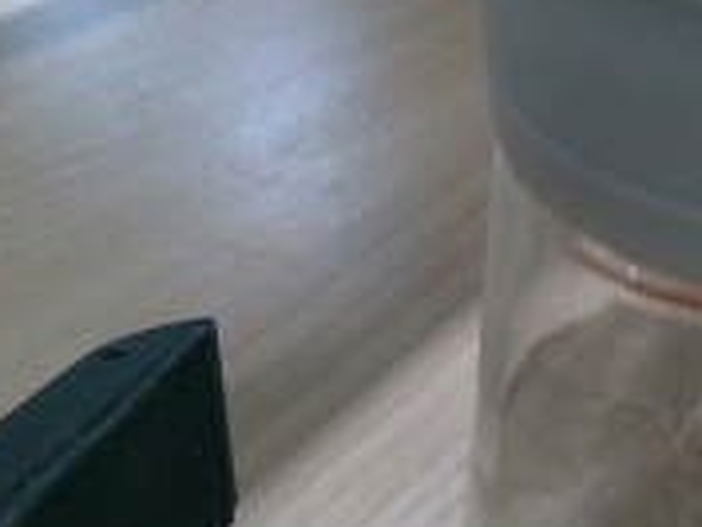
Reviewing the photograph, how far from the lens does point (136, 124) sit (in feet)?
0.91

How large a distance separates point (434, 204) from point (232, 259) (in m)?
0.05

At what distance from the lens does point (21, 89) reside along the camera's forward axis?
0.979 feet

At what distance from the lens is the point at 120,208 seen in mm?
248

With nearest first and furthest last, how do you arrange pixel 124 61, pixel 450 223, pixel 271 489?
pixel 271 489 < pixel 450 223 < pixel 124 61

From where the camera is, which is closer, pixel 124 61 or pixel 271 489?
pixel 271 489

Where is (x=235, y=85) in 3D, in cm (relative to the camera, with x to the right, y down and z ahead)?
(-3.4, -5.6, 28.7)

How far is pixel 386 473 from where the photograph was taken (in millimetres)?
173

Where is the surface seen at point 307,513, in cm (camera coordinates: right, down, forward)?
(-0.8, 4.8, 16.9)

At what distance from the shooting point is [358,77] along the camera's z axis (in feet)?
0.93

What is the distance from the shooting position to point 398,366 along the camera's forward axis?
19.2 cm

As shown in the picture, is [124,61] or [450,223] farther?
[124,61]

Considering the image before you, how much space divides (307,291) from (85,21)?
168mm

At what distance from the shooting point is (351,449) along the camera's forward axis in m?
0.18

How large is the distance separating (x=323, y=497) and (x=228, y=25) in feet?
0.65

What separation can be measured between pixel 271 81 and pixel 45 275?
9.7 centimetres

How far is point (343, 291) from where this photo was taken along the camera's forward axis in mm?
212

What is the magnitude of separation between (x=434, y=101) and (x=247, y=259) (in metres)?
0.08

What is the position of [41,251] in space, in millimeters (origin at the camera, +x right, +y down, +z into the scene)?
(-76, -3, 238)

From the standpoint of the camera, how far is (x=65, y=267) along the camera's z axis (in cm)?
23.3

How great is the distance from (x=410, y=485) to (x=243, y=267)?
3.05 inches

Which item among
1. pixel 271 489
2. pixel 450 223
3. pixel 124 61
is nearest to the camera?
pixel 271 489

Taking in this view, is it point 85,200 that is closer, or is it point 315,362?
point 315,362
